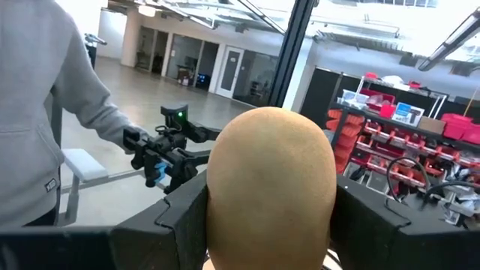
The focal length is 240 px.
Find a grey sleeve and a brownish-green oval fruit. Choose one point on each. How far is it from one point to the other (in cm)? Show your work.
Grey sleeve: pixel (82, 94), depth ≈ 59.5 cm
Brownish-green oval fruit: pixel (272, 180), depth ≈ 7.5 cm
Offset across the image ≈ 41.9 cm
Depth offset = 59.5 − 7.5 = 52.0 cm
Straight-line distance = √(offset across the image² + depth offset²) = √(41.9² + 52.0²) = 66.8 cm
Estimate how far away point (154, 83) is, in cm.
513.9
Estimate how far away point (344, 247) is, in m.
0.080
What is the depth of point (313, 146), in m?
0.080
